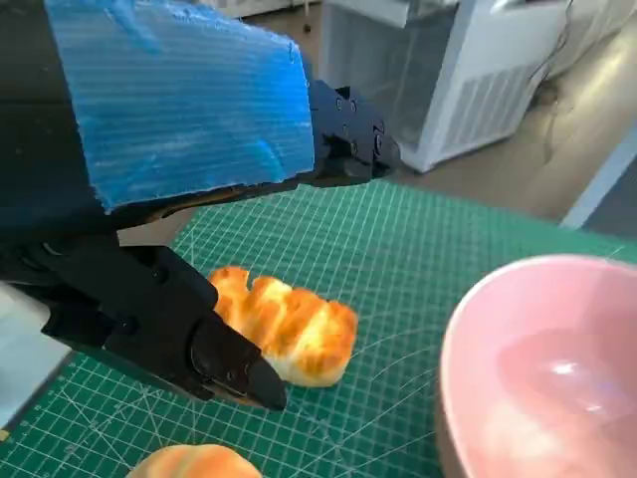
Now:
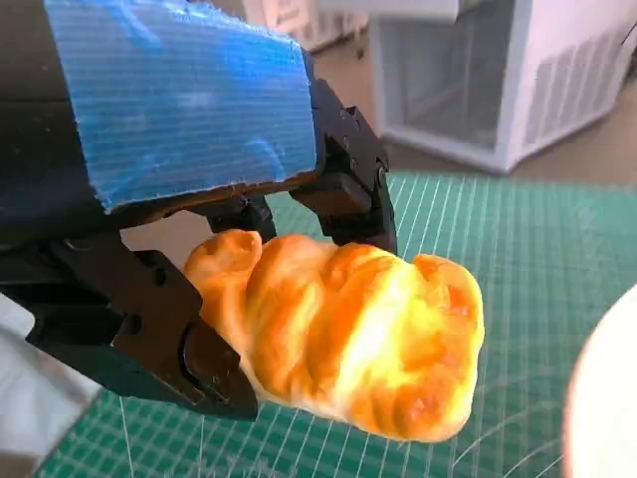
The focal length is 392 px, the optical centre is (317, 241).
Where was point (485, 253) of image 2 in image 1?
[405, 244]
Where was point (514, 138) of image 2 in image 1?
[434, 143]
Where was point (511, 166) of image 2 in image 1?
[428, 168]
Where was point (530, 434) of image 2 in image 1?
[419, 364]
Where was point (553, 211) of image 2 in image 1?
[455, 220]
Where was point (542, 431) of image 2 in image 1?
[427, 363]
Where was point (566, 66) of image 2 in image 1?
[485, 89]
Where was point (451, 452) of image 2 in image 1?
[370, 373]
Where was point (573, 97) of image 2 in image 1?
[487, 116]
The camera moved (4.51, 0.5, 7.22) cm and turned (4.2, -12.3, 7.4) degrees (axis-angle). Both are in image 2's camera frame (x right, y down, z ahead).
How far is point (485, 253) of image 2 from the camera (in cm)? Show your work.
Same point in image 1: (405, 244)
Lens distortion: small
With the camera's turn undone = (405, 244) rotated by (-4.2, 12.3, -7.4) degrees = (501, 256)
Parallax in x = 501 - 485 = 16 px
Pixels from centre = 501 - 317 = 184 px
Depth = (focal length * move right - pixels from centre * move ahead) / parallax = (392 * 4.51 - 184 * 7.22) / 16 = (1767.92 - 1328.48) / 16 = 439.44 / 16 = 27.5 cm
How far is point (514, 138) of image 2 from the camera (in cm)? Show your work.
Same point in image 1: (434, 143)
Lens distortion: small
With the camera's turn undone = (434, 143) rotated by (-4.2, 12.3, -7.4) degrees = (517, 145)
Parallax in y = 145 - 138 = 7 px, too small to triangulate
Estimated depth ~ 130.6 cm
